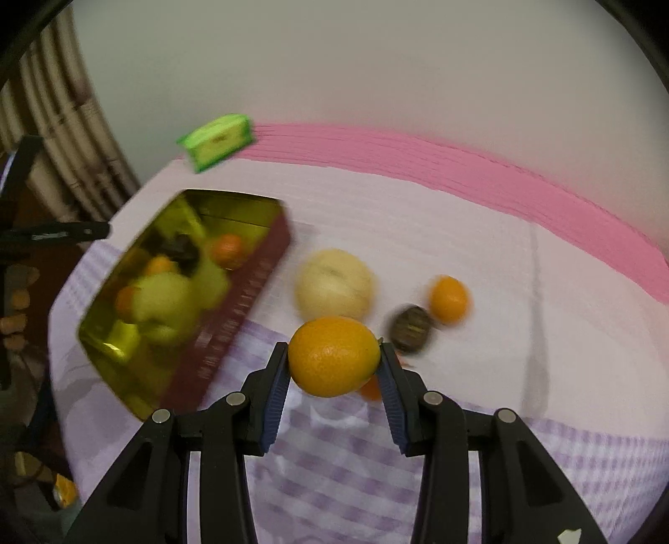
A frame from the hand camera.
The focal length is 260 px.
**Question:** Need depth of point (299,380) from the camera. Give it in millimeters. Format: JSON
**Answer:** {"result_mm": 103}

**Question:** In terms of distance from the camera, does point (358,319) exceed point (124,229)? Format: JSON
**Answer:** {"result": false}

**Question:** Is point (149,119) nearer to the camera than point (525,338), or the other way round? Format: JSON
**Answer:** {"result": "point (525,338)"}

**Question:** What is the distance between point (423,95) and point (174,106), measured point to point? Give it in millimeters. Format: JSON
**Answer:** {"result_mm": 645}

